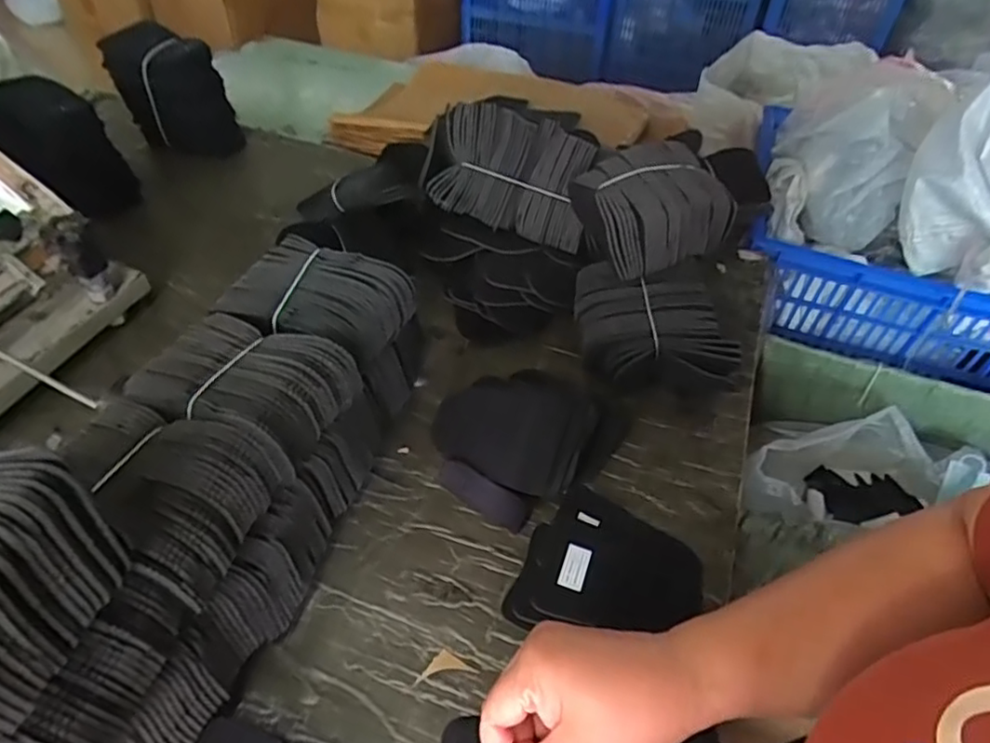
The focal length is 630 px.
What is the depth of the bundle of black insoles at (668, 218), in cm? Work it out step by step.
Edges: (583, 230), (761, 171)
True size ≈ 22.0 cm
Apparent size = sqrt((761 - 583)^2 + (230 - 171)^2) = 188 px
Depth = focal length * true size / apparent size = 630 * 22.0 / 188 = 73.7 cm
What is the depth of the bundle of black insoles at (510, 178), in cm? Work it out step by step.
Edges: (421, 182), (583, 233)
True size ≈ 22.4 cm
Apparent size = sqrt((583 - 421)^2 + (233 - 182)^2) = 170 px
Depth = focal length * true size / apparent size = 630 * 22.4 / 170 = 83.0 cm
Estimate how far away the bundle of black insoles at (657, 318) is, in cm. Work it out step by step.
Edges: (580, 347), (741, 347)
True size ≈ 18.3 cm
Apparent size = 741 - 580 = 161 px
Depth = focal length * true size / apparent size = 630 * 18.3 / 161 = 71.6 cm
